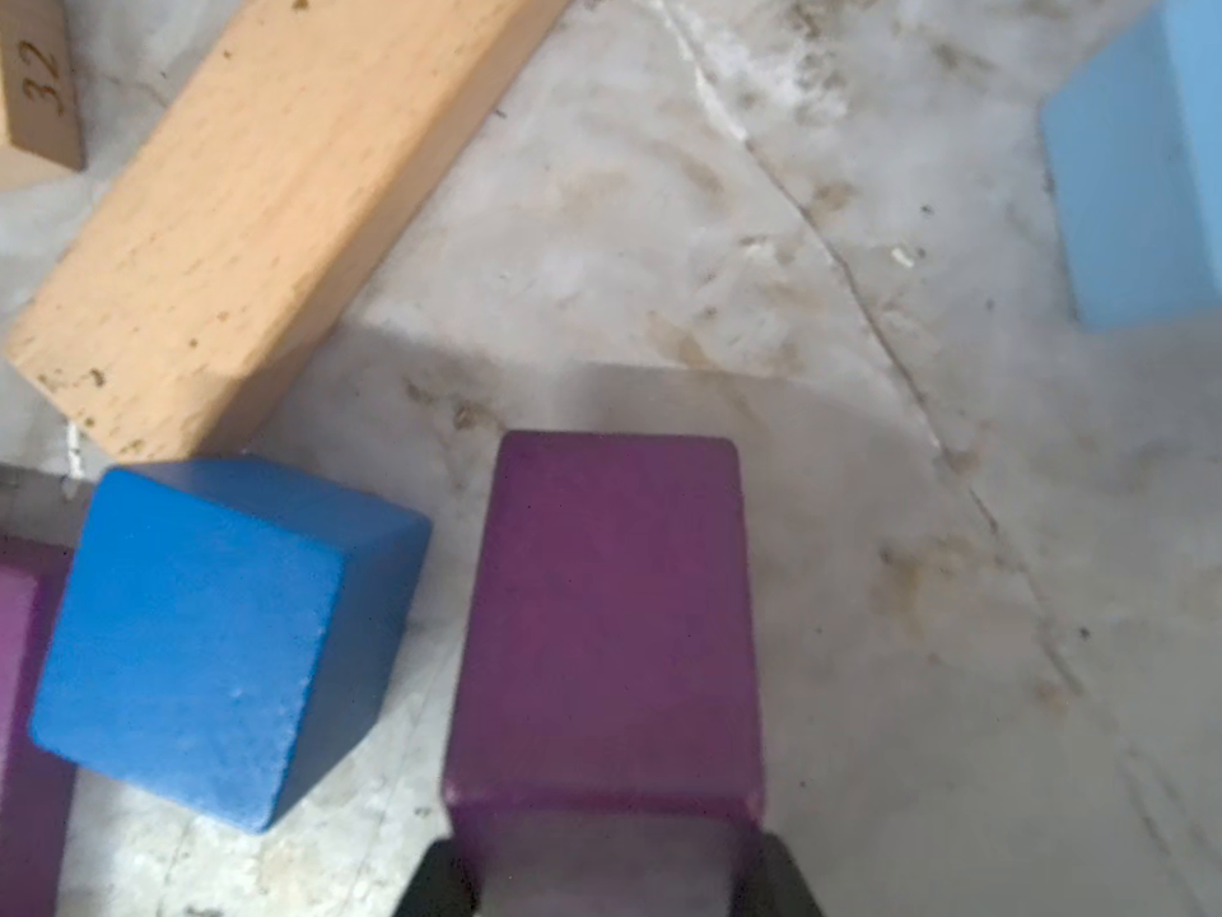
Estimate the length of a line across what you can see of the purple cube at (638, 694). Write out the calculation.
Actual size ≈ 2.9 cm
Opposite edges: (458, 688), (758, 699)
Apparent size = √((758 - 458)² + (699 - 688)²) = 300 px
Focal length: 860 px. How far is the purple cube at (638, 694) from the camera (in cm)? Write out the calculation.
Depth = focal length × actual size / apparent size = 860 × 2.9 / 300 = 8.3 cm
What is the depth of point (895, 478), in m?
0.113
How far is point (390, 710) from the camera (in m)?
0.119
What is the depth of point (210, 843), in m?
0.122
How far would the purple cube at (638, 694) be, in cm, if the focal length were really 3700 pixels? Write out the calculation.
Depth = focal length × actual size / apparent size = 3700 × 2.9 / 300 = 35.8 cm
